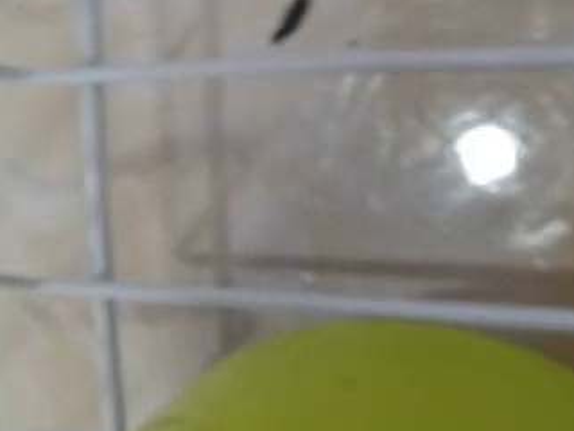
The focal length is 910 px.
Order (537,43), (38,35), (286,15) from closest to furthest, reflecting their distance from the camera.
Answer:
(537,43)
(286,15)
(38,35)

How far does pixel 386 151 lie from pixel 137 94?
0.167 feet

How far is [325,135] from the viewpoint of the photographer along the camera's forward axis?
0.482 ft

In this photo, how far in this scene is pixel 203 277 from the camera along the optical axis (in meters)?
0.16

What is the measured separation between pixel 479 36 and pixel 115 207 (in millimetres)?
77

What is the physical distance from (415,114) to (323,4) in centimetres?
2.4

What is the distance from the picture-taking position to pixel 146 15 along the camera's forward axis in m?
0.16

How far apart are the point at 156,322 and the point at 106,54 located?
0.05 meters

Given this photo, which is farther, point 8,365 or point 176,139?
point 8,365

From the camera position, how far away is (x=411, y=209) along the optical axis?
0.14 m

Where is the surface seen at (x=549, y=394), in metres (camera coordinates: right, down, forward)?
(0.029, 0.020, 0.098)

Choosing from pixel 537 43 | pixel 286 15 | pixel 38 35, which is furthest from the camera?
pixel 38 35

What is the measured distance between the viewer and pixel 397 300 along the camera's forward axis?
0.14 meters

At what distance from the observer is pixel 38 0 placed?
0.18m

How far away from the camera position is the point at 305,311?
5.97 inches

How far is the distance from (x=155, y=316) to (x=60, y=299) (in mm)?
25

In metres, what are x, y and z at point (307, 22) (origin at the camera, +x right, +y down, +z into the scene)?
(0.003, -0.031, 0.147)

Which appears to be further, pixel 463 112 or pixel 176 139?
pixel 176 139

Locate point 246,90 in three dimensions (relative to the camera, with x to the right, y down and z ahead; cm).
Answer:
(-0.7, -2.1, 15.4)

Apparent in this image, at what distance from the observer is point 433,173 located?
13.8cm

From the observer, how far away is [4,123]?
18.6 cm
